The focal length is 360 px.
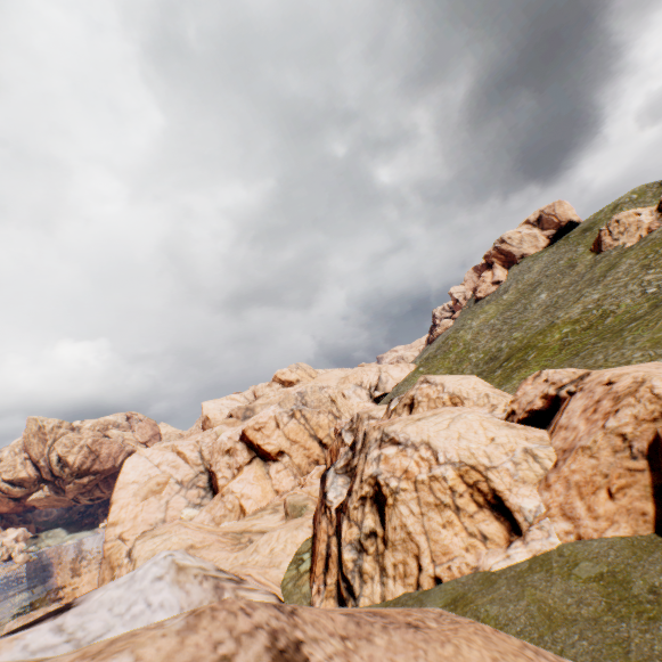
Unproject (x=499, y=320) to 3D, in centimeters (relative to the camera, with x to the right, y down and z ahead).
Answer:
(3569, -210, 7711)

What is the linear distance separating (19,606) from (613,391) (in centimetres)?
8563

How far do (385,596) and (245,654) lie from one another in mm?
12668

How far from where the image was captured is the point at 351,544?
16.4 meters

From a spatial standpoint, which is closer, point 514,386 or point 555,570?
point 555,570

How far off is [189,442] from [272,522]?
45.4 m

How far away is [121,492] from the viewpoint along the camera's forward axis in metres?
68.2

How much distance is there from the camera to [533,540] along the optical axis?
12.0 m

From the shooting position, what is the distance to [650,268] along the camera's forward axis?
46.5 meters

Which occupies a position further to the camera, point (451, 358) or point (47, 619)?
point (451, 358)

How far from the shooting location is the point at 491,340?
7236cm

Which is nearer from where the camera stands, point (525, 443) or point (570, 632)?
point (570, 632)

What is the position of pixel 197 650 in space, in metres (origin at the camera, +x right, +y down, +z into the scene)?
(-1.52, 3.63, 4.27)

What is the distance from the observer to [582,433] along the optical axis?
13.2 meters

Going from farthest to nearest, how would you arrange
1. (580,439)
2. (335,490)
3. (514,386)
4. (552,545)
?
(514,386)
(335,490)
(580,439)
(552,545)

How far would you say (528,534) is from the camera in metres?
12.3

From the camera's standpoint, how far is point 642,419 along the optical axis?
1122 cm

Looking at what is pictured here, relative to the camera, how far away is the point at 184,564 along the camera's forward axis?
26.9 ft

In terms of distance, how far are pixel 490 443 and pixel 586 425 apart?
139 inches

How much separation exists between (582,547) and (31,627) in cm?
1326

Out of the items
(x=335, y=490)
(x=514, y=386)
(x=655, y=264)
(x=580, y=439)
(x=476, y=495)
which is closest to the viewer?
(x=580, y=439)

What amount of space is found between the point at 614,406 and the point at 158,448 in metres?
80.4

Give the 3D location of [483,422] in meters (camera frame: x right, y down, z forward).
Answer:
(7.14, 4.28, 17.18)
